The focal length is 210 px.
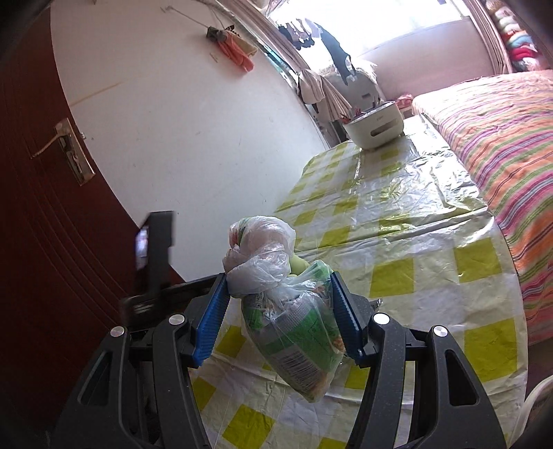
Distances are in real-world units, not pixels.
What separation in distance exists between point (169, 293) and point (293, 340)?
125mm

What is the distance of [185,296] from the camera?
17.2cm

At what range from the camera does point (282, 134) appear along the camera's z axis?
1197 mm

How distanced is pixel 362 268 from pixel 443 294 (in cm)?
12.7

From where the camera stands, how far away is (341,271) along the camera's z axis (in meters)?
0.30

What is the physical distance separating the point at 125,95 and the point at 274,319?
35.29 inches

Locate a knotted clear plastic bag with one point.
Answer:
[294, 317]

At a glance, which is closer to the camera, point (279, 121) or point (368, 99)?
point (279, 121)

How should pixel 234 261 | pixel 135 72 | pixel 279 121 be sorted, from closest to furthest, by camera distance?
pixel 234 261
pixel 135 72
pixel 279 121

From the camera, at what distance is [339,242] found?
361 millimetres

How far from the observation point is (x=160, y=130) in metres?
0.64

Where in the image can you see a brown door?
[52, 207]

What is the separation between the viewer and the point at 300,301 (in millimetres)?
104

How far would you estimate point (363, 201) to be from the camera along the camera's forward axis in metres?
0.42

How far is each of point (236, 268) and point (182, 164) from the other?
0.71 meters

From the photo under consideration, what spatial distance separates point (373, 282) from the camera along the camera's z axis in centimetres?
24.6

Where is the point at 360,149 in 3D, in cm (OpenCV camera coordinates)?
(31.5, -29.5, 72.7)

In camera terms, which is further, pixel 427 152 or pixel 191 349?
pixel 427 152

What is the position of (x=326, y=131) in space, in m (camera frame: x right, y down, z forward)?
(0.433, -0.837, 1.710)
